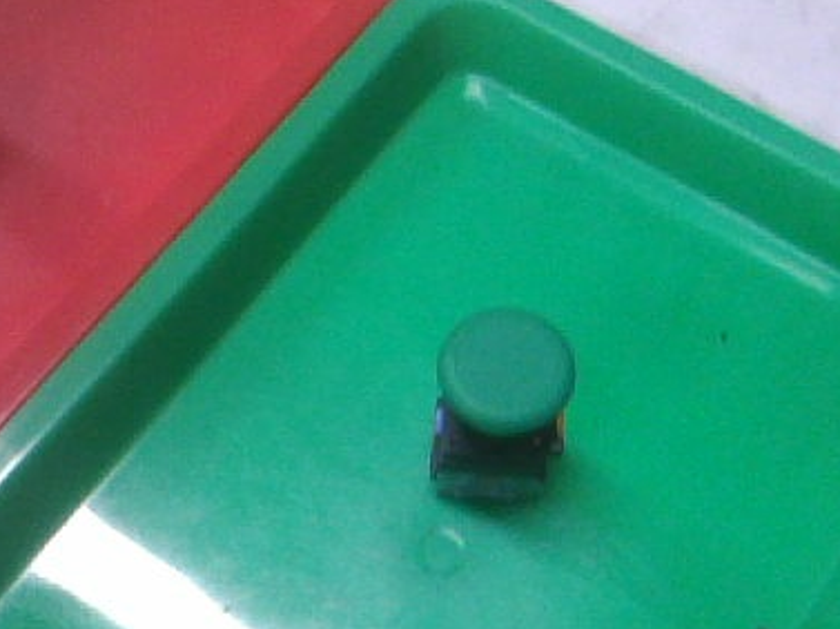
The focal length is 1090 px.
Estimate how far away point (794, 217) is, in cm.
39.0
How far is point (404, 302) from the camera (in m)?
0.386
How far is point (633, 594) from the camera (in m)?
0.349
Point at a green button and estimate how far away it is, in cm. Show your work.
Location: (504, 362)
Edges: (440, 372), (573, 372)
Size in the image = 573 − 440 = 133 px
Actual size ≈ 3.6 cm
Distance from the camera = focal length × actual size / size in the image = 1090 × 3.6 / 133 = 29.5 cm
